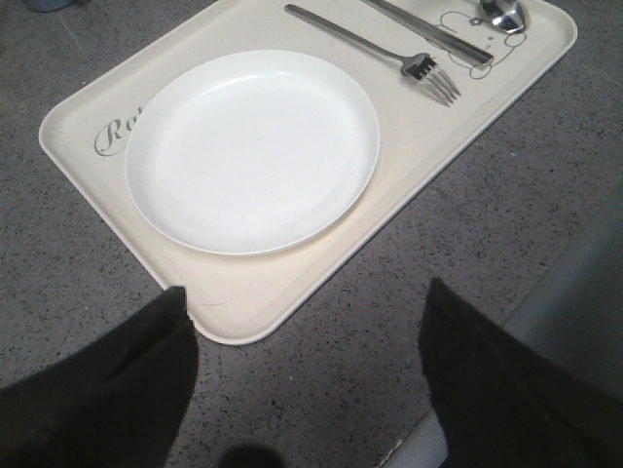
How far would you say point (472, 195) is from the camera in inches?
12.93

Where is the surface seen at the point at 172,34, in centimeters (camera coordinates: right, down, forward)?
(-12.6, -16.0, 43.3)

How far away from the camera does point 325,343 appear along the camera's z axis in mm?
285

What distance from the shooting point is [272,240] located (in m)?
0.322

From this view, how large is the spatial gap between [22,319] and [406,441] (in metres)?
0.251

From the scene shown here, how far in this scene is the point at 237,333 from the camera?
0.960 feet

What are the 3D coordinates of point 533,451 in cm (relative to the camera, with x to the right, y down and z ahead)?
(3.3, 3.5, 7.1)

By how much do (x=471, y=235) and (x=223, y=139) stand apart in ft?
0.648

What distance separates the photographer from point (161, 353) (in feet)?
0.291

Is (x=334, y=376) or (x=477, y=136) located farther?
(x=477, y=136)

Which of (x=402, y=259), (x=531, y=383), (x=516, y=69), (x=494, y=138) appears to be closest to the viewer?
(x=531, y=383)

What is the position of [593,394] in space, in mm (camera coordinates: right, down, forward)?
(42, 27, 72)

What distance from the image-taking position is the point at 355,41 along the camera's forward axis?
0.418 m

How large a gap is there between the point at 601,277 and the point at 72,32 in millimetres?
493

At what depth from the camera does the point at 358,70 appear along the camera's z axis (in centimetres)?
40.0

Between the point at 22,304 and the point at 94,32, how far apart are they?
0.276m

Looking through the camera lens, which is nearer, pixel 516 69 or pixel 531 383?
pixel 531 383

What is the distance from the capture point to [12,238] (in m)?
0.348

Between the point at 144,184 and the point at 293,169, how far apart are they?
0.109m

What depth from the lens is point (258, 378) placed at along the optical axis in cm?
27.9

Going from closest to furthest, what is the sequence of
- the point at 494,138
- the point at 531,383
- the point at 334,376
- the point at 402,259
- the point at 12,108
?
1. the point at 531,383
2. the point at 334,376
3. the point at 402,259
4. the point at 494,138
5. the point at 12,108

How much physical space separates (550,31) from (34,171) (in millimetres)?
433

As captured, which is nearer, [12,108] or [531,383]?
[531,383]
